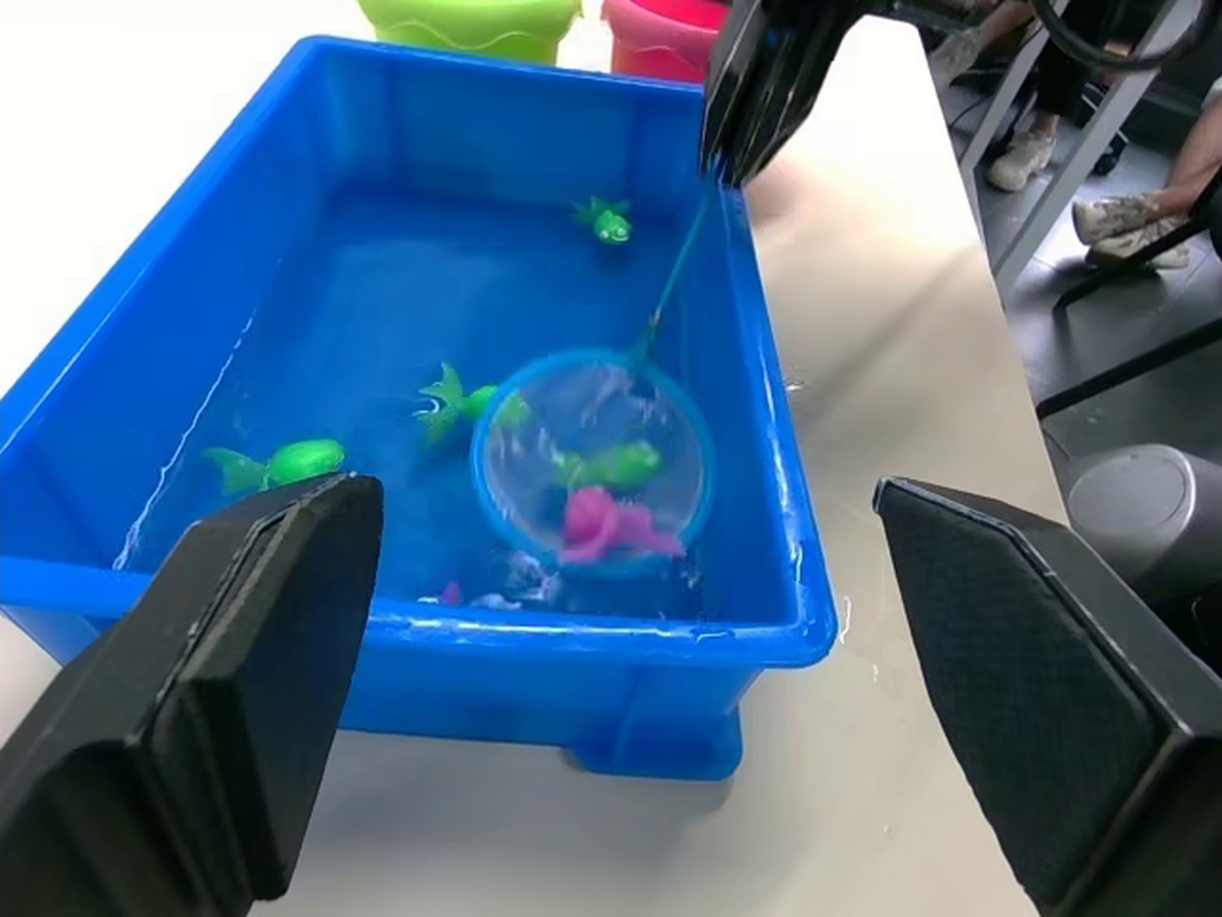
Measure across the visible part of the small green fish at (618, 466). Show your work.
Actual span ≈ 3.4 cm
Edges: (558, 477), (660, 460)
Span in the image = √((660 − 558)² + (477 − 460)²) = 103 px
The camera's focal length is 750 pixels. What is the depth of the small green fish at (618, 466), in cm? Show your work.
Distance = focal length × actual span ÷ span in the image = 750 × 3.4 ÷ 103 = 24.8 cm
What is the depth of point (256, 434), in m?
0.254
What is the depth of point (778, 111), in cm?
24.8
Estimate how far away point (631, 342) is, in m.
0.308
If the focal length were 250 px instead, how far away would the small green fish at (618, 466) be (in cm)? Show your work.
Distance = focal length × actual span ÷ span in the image = 250 × 3.4 ÷ 103 = 8.3 cm
